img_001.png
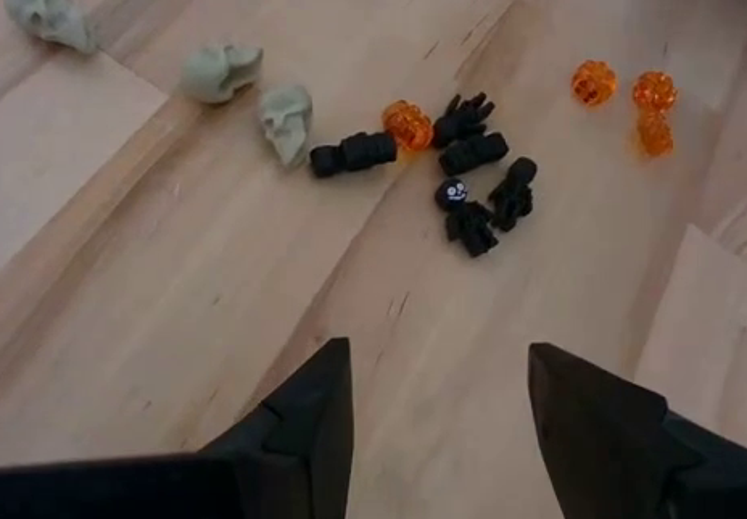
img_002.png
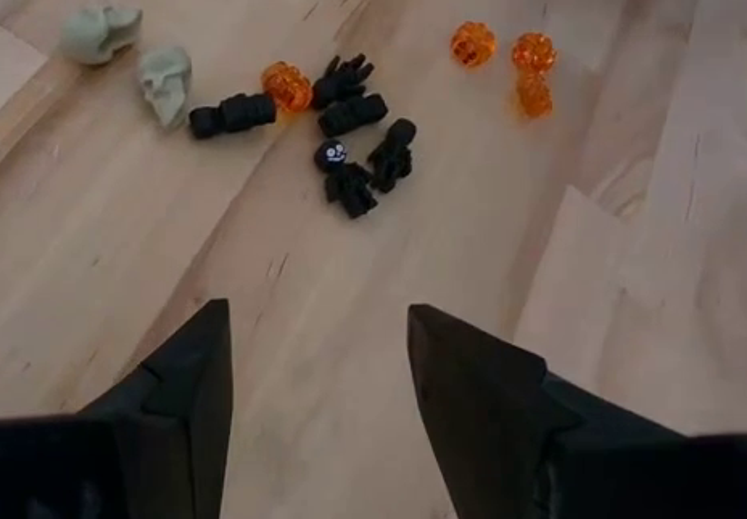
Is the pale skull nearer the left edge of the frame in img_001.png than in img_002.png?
no
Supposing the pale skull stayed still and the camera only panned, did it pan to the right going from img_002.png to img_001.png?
no
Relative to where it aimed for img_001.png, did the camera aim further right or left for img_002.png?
right
